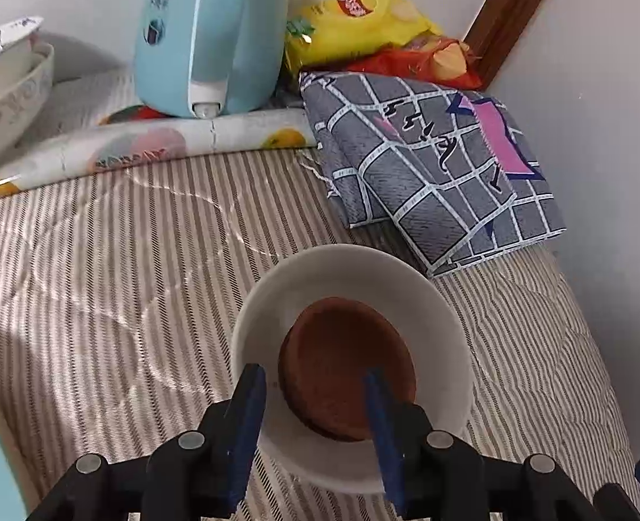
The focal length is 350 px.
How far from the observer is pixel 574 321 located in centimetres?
30.5

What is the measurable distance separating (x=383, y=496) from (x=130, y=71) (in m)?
0.468

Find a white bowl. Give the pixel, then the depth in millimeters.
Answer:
[349, 277], 185 millimeters

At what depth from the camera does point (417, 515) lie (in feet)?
0.193

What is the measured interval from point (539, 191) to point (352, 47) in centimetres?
25.4

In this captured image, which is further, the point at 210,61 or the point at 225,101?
the point at 225,101

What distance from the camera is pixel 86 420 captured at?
5.76 inches

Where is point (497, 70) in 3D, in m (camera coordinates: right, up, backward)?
(0.298, 0.327, -0.473)

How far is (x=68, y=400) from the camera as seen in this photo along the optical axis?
0.485ft

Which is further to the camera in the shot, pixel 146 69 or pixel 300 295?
pixel 146 69

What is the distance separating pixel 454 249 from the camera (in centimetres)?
21.9

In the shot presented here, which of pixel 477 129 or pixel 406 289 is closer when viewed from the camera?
pixel 406 289

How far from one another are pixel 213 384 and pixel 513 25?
62.2 cm

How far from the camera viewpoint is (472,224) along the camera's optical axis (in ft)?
0.794

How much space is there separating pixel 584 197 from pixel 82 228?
0.582 meters

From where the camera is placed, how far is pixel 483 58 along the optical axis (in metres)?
0.472

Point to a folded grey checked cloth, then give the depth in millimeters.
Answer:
[434,164], 283 millimeters

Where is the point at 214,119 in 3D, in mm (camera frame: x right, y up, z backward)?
(-84, 114, -255)

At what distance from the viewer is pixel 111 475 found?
60 millimetres

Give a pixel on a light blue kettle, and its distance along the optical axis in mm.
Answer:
(213, 4), 161 mm
